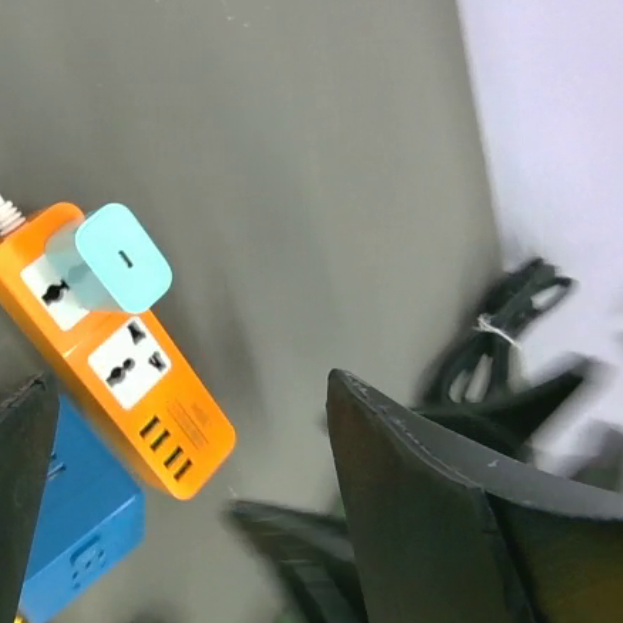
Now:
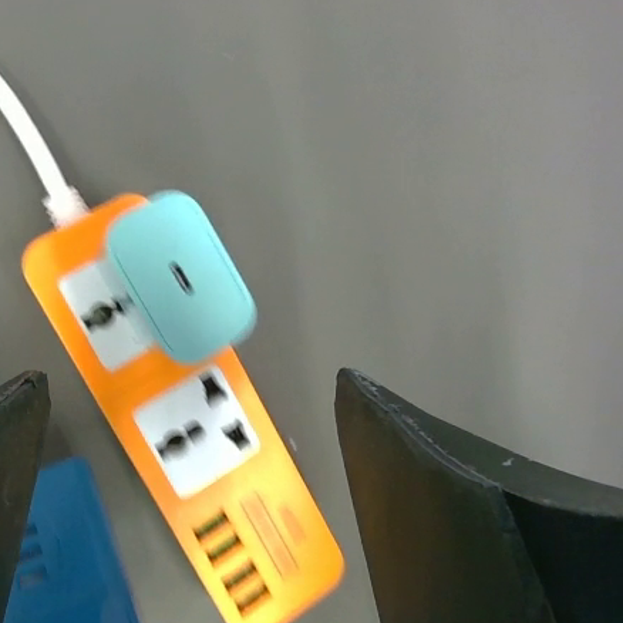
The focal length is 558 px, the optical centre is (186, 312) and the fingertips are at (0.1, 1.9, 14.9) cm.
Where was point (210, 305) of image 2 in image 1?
[146, 276]
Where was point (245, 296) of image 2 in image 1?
[165, 264]
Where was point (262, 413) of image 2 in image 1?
[169, 342]
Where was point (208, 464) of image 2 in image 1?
[140, 384]
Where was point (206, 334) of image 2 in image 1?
[145, 297]
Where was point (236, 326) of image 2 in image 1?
[164, 287]
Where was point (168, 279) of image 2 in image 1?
[119, 263]
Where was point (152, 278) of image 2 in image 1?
[108, 264]
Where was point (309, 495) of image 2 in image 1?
[207, 392]
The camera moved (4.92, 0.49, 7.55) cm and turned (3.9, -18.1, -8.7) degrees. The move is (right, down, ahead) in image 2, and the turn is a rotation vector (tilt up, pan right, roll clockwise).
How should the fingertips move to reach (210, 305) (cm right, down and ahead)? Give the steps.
Same point in image 1: (146, 276)
Lens distortion: small
Corrected for the turn = (146, 276) rotated by (-3.9, 18.1, 8.7) degrees = (328, 322)
Parallax in x = 328 - 210 = 118 px
Pixels from centre = 328 - 186 = 142 px
Depth = (focal length · move right - pixels from centre · move ahead) / parallax = (558 · 4.92 - 142 · 7.55) / 118 = (2745.36 - 1072.1) / 118 = 1673.26 / 118 = 14.2 cm
Right of the camera = (x - centre x) · depth / focal length = (210 - 186) · 14.2 / 558 = 0.6 cm
Down from the camera = (y - centre y) · depth / focal length = (305 - 312) · 14.2 / 558 = -0.2 cm
Offset = (right, down, depth) - fingertips = (0.6, -0.2, 14.2) - (0.1, 1.9, 14.9) = (0.5, -2.1, -0.7) cm
Between the fingers? no
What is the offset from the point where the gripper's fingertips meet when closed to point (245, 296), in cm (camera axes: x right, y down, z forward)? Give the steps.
Same point in image 1: (165, 264)
Lens distortion: small
Corrected for the turn = (165, 264) rotated by (-3.9, 18.1, 8.7) degrees = (350, 312)
Parallax in x = 350 - 245 = 105 px
Pixels from centre = 350 - 186 = 164 px
Depth = (focal length · move right - pixels from centre · move ahead) / parallax = (558 · 4.92 - 164 · 7.55) / 105 = (2745.36 - 1238.2) / 105 = 1507.16 / 105 = 14.4 cm
Right of the camera = (x - centre x) · depth / focal length = (245 - 186) · 14.4 / 558 = 1.5 cm
Down from the camera = (y - centre y) · depth / focal length = (296 - 312) · 14.4 / 558 = -0.4 cm
Offset = (right, down, depth) - fingertips = (1.5, -0.4, 14.4) - (0.1, 1.9, 14.9) = (1.4, -2.3, -0.5) cm
Between the fingers? no
